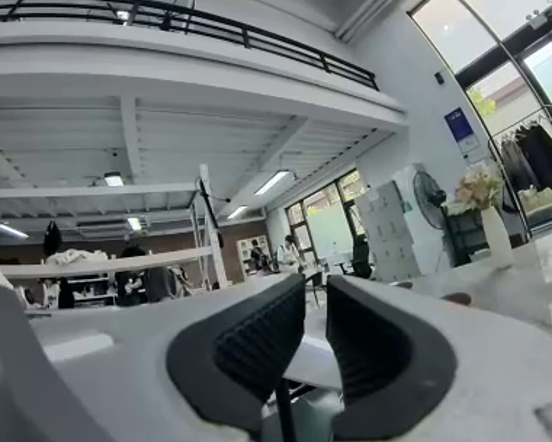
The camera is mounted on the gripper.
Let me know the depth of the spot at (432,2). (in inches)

81.0 in

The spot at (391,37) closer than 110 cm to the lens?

No

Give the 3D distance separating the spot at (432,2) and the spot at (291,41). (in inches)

115.8 in

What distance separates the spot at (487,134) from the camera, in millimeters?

2046 mm

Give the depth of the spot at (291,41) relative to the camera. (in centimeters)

241.9 cm

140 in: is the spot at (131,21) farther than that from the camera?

No

